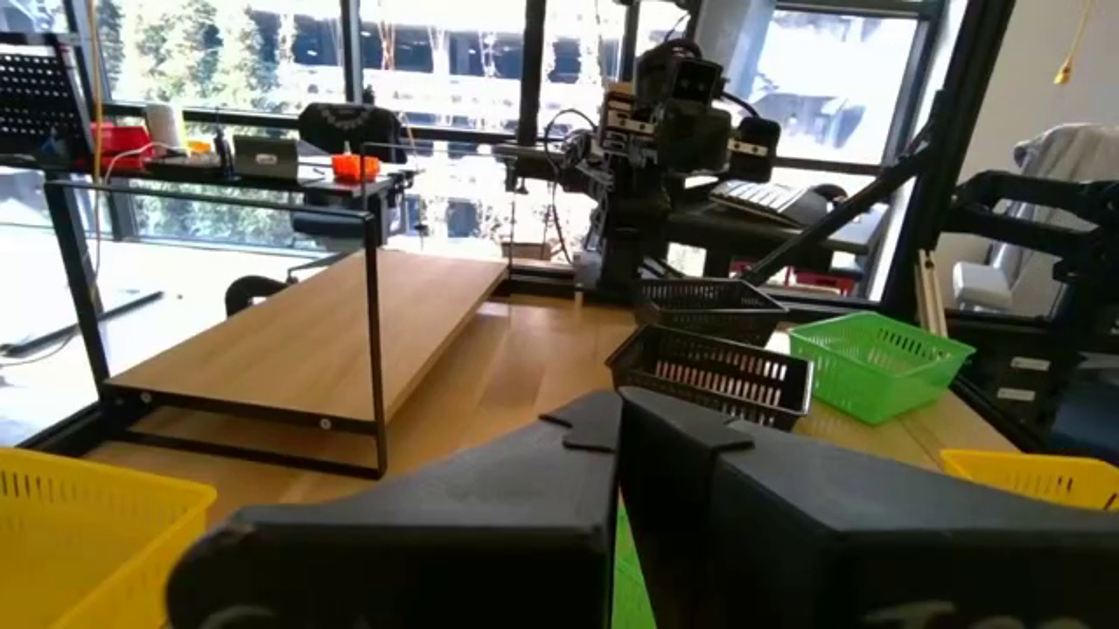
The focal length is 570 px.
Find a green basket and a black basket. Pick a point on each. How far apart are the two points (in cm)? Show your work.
Green basket: at (883, 376), depth ≈ 49.5 cm
Black basket: at (736, 378), depth ≈ 54.0 cm
Difference across the image ≈ 11.7 cm
Depth difference = 54.0 - 49.5 = 4.5 cm
Straight-line distance = √(difference across the image² + depth difference²) = √(11.7² + 4.5²) = 12.5 cm
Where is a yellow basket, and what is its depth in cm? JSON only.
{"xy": [102, 523], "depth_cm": 27.8}
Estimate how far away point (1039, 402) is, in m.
0.70
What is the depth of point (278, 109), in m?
2.81
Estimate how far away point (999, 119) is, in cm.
207.6
